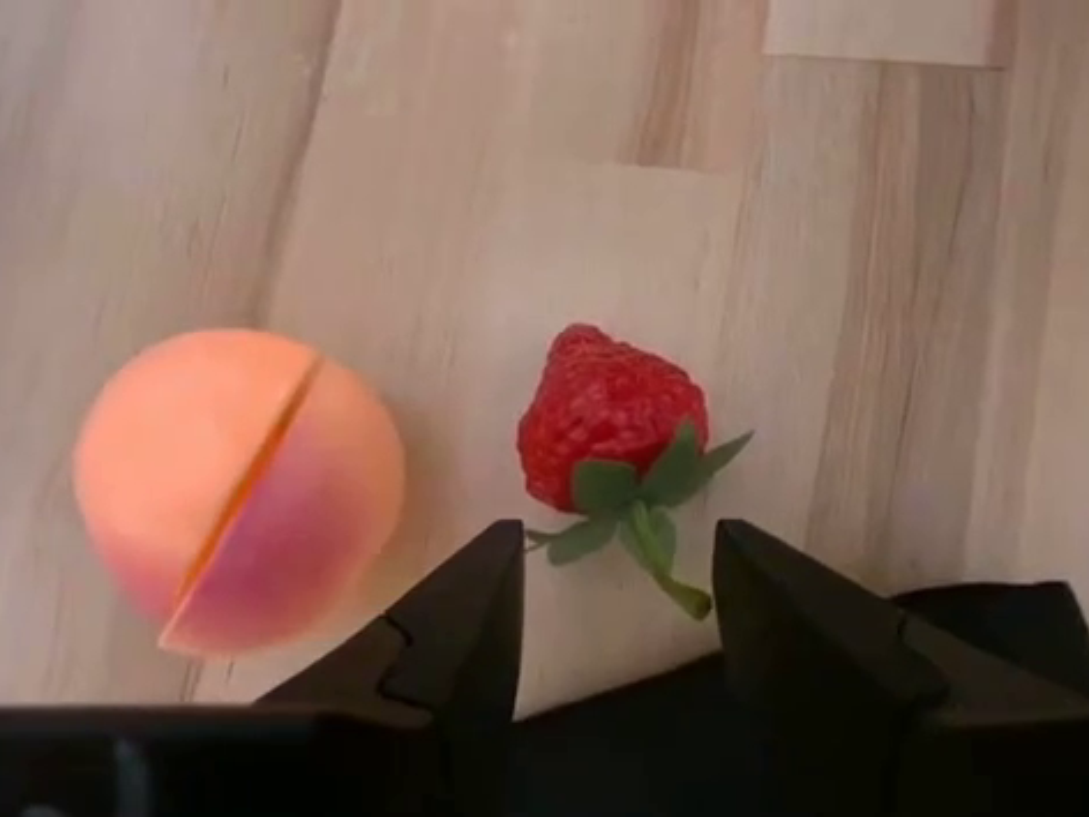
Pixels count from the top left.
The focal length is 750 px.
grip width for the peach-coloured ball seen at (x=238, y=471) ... 5 cm.
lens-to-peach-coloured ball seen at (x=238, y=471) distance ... 10 cm.
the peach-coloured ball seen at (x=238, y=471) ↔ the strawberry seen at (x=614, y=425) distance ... 5 cm.
